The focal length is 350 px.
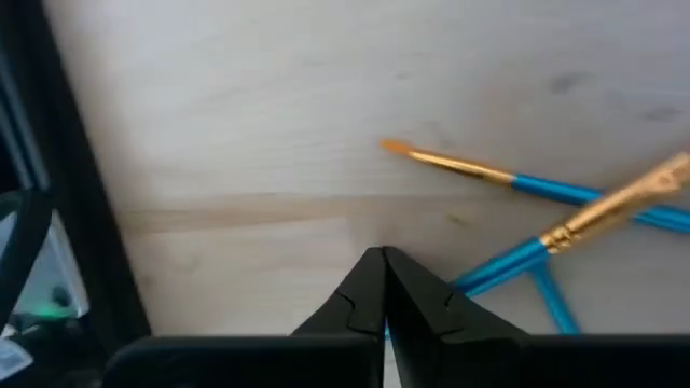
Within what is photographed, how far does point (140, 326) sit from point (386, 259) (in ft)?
0.421

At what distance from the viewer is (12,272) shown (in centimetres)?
12.4

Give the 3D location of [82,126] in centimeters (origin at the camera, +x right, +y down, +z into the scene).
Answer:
(-11.0, -2.9, 14.3)

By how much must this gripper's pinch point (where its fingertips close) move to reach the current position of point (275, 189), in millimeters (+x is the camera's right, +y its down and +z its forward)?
(-35, -22, 8)

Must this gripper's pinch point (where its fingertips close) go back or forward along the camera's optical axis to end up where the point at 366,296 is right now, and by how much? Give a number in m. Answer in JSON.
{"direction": "back", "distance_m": 0.038}

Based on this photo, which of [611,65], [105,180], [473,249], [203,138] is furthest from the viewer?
[105,180]

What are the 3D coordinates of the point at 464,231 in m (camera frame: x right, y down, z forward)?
(0.033, 0.009, 0.099)

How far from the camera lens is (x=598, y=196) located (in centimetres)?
8.3

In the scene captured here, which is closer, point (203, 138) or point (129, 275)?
point (203, 138)

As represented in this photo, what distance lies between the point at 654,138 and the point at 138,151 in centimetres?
16.3

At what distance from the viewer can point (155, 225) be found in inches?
5.66

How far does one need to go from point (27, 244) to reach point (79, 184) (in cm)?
2.8

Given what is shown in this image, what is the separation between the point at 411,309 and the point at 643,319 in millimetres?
64

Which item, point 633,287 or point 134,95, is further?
point 134,95

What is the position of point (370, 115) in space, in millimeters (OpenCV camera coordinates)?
(6, -23, 100)

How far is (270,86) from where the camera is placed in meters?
0.109

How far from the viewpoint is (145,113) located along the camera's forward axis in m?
0.130

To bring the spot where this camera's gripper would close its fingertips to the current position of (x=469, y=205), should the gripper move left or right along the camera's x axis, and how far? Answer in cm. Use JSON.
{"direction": "right", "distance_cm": 2.3}

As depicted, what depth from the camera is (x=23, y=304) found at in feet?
0.469

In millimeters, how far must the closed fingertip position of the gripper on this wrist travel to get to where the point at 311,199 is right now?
29

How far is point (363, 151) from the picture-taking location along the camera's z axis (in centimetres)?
10.3

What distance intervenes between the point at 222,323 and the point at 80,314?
0.188 feet

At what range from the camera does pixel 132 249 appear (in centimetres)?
15.3

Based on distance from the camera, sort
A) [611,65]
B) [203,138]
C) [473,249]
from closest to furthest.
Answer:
[611,65]
[473,249]
[203,138]

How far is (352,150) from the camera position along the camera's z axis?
4.12 inches

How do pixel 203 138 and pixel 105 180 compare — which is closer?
pixel 203 138
